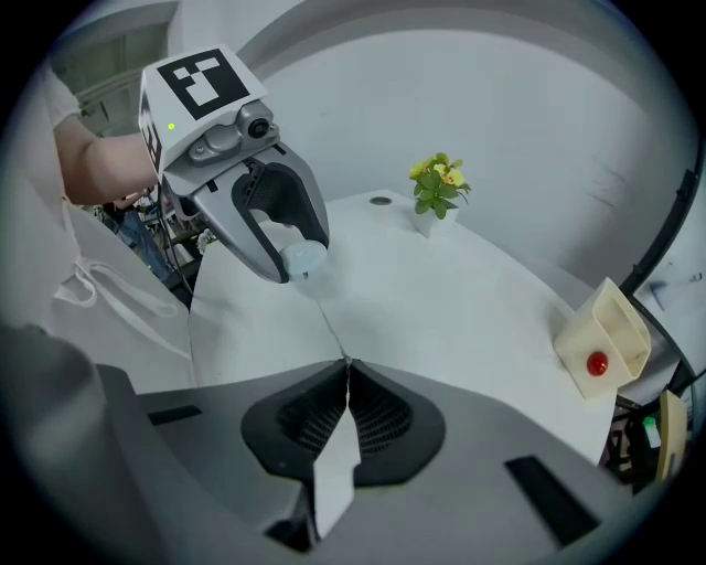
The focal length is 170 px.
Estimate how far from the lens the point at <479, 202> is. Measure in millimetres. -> The camera is 466 mm from the point at <479, 202>.
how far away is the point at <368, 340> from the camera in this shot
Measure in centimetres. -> It's 19.0 cm away.
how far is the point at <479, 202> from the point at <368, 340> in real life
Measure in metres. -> It's about 0.603 m.
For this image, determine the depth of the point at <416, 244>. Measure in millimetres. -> Approximately 311 mm.
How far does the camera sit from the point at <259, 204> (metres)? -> I'd estimate 0.167 m.
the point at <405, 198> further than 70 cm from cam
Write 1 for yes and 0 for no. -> 0
